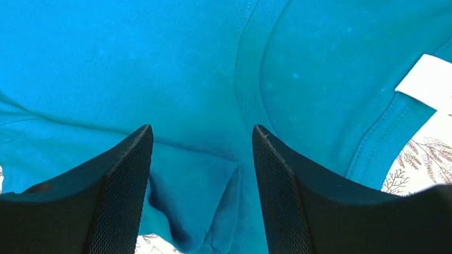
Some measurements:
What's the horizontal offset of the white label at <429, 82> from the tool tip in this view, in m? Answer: Right 0.123m.
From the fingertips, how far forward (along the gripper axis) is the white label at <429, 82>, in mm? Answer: Approximately 29mm.
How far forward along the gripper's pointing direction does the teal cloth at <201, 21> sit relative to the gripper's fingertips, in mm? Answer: Approximately 79mm.
